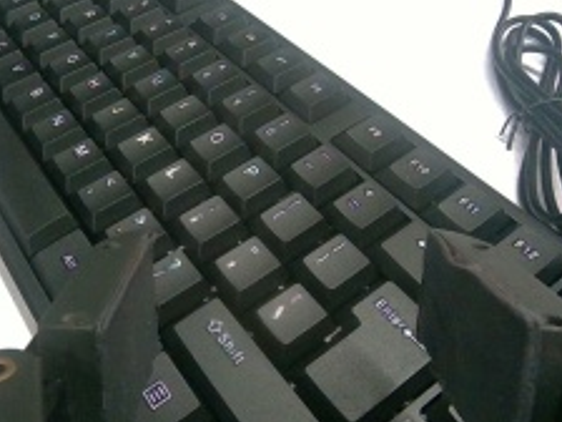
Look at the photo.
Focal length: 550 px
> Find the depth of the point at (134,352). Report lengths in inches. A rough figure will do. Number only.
3
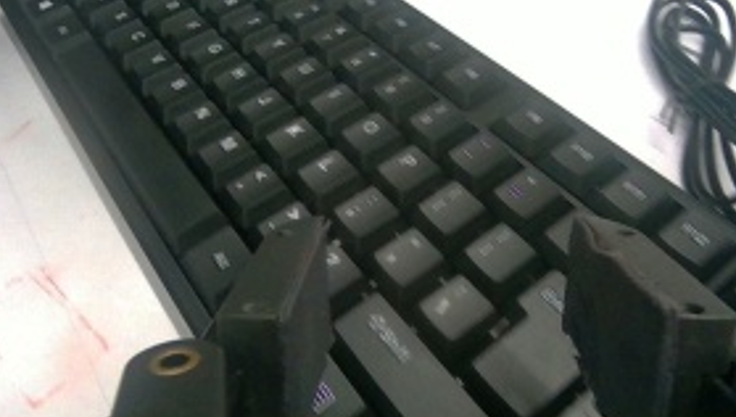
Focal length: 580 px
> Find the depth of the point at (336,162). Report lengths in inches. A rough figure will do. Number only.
7
